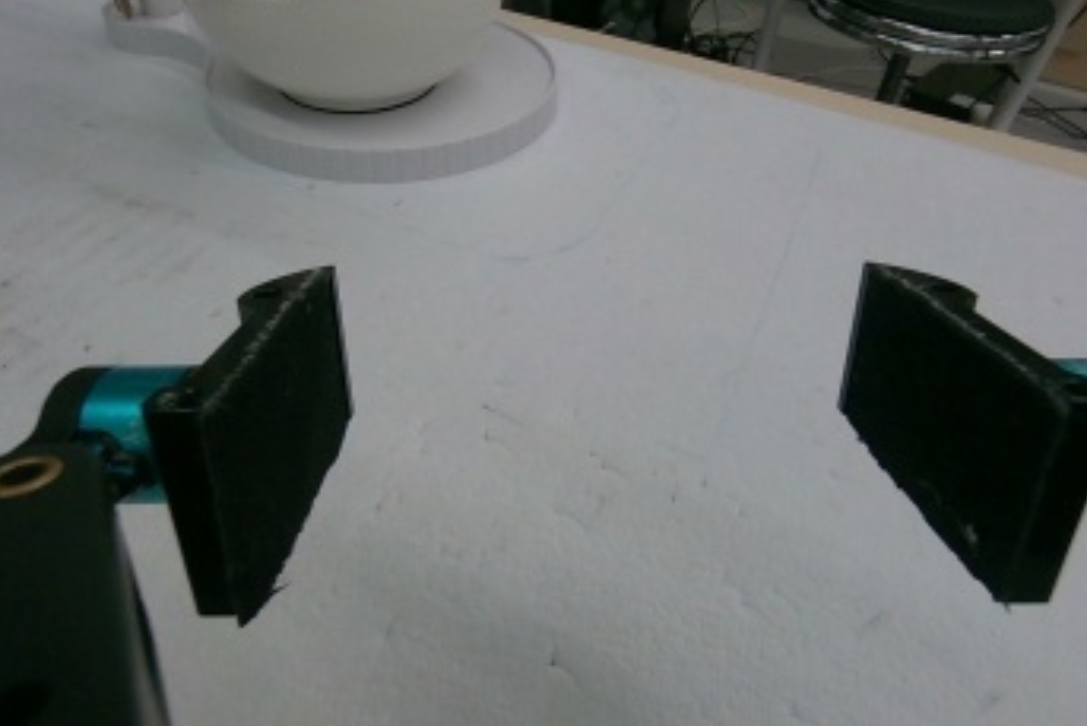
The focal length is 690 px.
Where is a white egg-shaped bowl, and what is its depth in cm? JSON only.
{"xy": [353, 42], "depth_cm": 25.6}
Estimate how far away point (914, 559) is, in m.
0.174
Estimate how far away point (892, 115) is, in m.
0.381
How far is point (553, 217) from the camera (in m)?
0.273
